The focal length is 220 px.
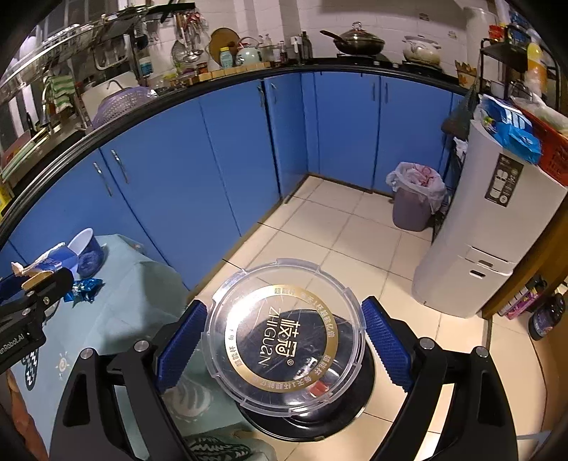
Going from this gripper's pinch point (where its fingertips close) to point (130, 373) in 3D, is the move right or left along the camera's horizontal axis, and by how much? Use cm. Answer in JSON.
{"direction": "left", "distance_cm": 5.3}

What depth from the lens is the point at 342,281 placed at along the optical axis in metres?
0.909

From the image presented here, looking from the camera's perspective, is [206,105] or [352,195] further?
[352,195]

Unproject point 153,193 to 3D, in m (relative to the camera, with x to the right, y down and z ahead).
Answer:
(-0.419, -0.152, 0.600)

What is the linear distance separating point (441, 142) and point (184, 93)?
1174mm

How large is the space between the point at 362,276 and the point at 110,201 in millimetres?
994

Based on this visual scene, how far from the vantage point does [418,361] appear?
0.060 meters

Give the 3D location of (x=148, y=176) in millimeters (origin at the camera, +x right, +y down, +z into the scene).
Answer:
(-419, -200, 563)

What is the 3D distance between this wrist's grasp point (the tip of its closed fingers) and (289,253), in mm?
928

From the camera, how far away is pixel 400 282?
0.861 m

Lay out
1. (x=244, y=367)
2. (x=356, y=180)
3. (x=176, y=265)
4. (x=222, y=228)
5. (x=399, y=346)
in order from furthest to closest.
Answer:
(x=356, y=180)
(x=222, y=228)
(x=176, y=265)
(x=244, y=367)
(x=399, y=346)

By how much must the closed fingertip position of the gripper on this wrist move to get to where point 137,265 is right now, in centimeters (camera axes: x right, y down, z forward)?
(-22.4, 0.1, 14.8)

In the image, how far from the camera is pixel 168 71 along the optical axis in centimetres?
77.7

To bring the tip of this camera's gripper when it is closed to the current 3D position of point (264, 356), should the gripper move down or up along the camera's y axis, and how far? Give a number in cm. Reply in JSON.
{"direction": "down", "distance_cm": 1.9}

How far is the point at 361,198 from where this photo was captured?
1296 mm

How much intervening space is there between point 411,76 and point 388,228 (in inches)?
32.64

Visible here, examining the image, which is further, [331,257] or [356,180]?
[356,180]

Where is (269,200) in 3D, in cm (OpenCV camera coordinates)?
(-8.0, -22.8, 120.1)

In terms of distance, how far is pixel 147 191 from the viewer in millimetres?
579

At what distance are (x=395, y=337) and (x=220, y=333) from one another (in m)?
0.083

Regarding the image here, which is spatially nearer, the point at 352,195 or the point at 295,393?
the point at 295,393

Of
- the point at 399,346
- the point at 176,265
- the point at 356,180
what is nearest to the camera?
the point at 399,346

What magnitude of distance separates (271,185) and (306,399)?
1.149 m

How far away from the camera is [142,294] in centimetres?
24.0

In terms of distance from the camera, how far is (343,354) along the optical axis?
0.316 ft

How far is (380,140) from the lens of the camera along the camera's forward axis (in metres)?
1.031

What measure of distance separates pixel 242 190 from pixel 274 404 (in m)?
0.969
